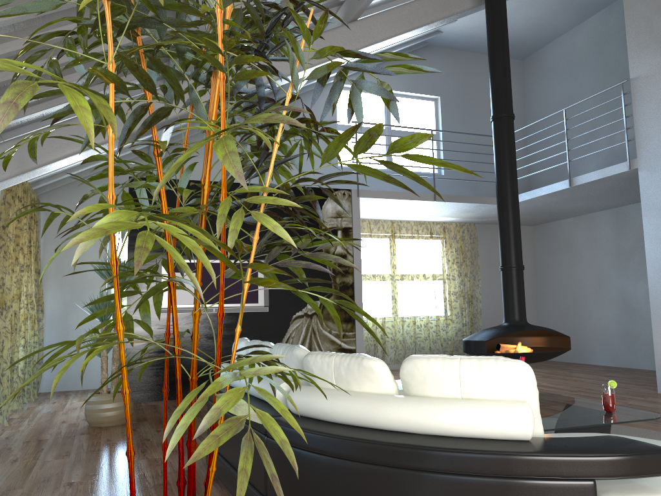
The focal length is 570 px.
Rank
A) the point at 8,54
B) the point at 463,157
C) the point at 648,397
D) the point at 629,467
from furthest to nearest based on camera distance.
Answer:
the point at 463,157
the point at 648,397
the point at 8,54
the point at 629,467

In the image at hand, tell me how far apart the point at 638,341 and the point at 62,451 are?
799cm

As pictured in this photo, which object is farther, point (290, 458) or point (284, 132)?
point (284, 132)

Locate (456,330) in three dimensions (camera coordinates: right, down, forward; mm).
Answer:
(3478, 2268, 15775)

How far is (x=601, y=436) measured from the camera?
190 centimetres

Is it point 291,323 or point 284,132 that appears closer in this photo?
point 284,132

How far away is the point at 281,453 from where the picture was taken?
2311 mm

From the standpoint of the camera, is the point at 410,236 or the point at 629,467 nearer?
the point at 629,467

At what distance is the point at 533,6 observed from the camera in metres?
9.23

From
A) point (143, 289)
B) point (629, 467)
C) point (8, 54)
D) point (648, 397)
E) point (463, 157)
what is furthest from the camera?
point (463, 157)

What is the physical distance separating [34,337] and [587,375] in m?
15.8

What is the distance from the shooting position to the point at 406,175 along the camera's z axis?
3.76 feet

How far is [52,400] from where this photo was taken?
268 inches

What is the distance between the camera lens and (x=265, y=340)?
7.08m

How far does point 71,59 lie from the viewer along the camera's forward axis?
1521 mm

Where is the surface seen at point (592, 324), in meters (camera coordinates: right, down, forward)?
(4.34, 1.27, 9.49)

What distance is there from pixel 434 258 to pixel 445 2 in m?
14.8

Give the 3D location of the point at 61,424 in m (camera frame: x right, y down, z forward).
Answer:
(-2.46, 1.61, 5.23)

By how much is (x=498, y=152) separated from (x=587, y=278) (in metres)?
4.58

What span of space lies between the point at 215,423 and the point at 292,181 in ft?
2.48

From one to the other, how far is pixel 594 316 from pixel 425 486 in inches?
340

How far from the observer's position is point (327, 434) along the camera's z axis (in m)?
2.10

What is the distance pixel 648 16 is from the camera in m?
6.39
